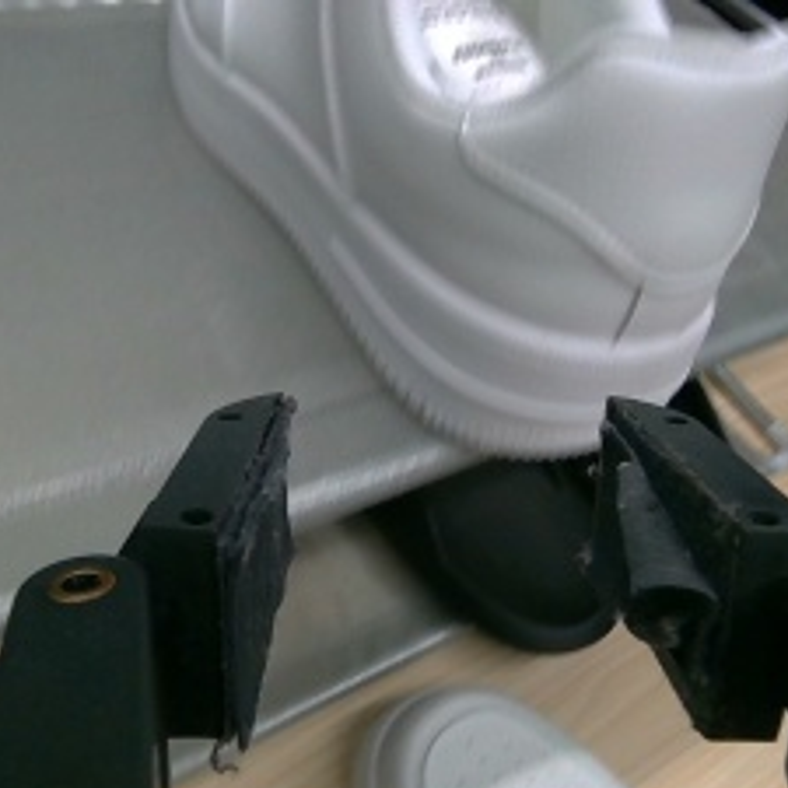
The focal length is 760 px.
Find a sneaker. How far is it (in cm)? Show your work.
Pixel: (471, 772)
Endpoints: (355, 765), (600, 765)
Size in pixels = 600 − 355 = 245 px
Real size ≈ 9.7 cm
Distance from the camera = focal length × real size / size in pixels = 760 × 9.7 / 245 = 30.1 cm
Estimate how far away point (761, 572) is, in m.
0.07
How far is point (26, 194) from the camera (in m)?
0.23
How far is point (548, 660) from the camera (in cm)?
37.3
